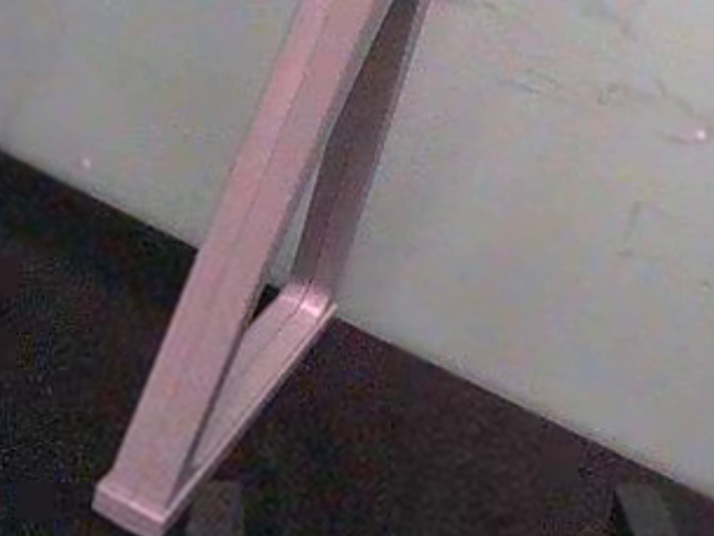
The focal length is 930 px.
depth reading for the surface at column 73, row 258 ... 427 millimetres
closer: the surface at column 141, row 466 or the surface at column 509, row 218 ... the surface at column 141, row 466
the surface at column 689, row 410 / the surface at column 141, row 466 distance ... 258 millimetres
